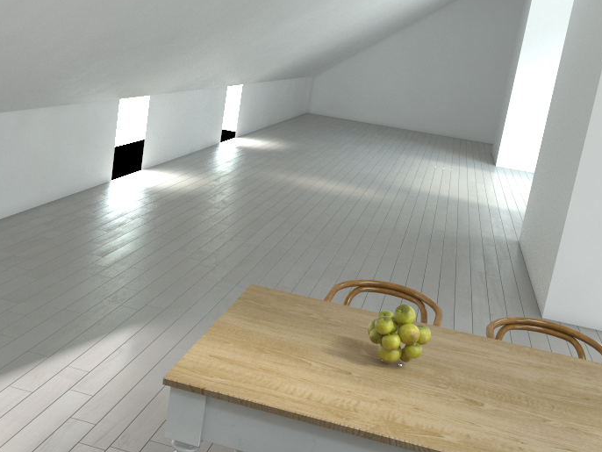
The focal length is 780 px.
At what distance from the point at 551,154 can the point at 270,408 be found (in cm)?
587

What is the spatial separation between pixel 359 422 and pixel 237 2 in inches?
195

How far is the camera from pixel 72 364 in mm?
4028

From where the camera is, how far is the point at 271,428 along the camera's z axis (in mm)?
2308

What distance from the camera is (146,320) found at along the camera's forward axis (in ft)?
15.6

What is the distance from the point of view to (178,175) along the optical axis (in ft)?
30.5

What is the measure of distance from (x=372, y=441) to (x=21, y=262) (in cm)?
385

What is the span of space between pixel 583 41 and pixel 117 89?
432cm

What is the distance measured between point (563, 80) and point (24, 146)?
5.07 m

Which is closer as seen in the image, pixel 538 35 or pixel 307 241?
pixel 307 241

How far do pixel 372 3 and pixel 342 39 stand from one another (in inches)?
118

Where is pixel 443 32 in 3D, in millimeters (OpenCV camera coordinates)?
(3316, -4509, 18337)

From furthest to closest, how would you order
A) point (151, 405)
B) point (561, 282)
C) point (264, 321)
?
1. point (561, 282)
2. point (151, 405)
3. point (264, 321)

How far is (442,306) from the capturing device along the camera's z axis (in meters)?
6.02

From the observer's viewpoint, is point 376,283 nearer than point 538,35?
Yes

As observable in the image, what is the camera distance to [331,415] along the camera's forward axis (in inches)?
88.8

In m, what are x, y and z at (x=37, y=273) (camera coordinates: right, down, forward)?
(-1.81, 0.33, 5.24)

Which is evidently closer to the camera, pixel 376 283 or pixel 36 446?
pixel 36 446

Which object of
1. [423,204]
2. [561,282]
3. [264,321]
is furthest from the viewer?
[423,204]

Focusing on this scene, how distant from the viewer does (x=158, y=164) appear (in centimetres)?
974

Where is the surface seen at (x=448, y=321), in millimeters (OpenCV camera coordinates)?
(1057, 685, 5707)

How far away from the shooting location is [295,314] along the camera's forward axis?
301 cm

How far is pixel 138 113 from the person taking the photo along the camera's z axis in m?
22.7
